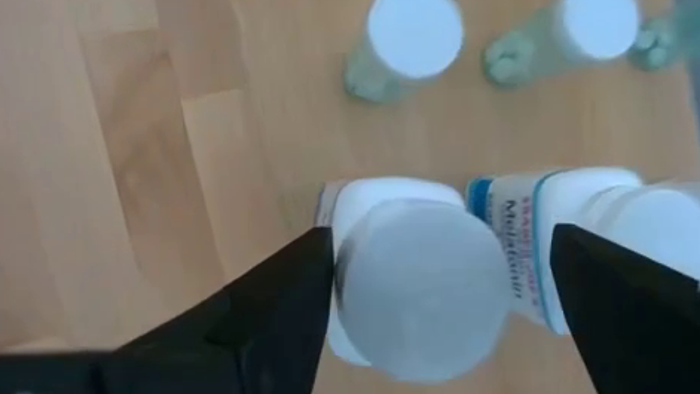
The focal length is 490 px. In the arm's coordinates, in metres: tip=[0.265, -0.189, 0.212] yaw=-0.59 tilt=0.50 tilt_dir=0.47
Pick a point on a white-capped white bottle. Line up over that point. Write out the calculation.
White-capped white bottle: pixel (419, 284)
Where the gripper would land: (443, 256)
Offset right in the image: about -0.011 m
Offset up in the image: about -0.004 m
Image right, in the arm's axes = (cos(yaw), sin(yaw)) = (cos(-0.59), sin(-0.59)) = (0.831, -0.556)
Image up, in the arm's axes = (-sin(yaw), cos(yaw)) = (0.556, 0.831)
Move = offset right * image right + offset up * image up = -0.011 * (0.831, -0.556) + (-0.004) * (0.556, 0.831) = (-0.011, 0.003) m
Target = tip + move = (0.265, -0.189) + (-0.011, 0.003) = (0.254, -0.186) m
Length of the move = sqrt((-0.011)^2 + 0.003^2) = 0.011 m
Lined up already (within 0.02 m)? 0.011 < 0.02, so yes
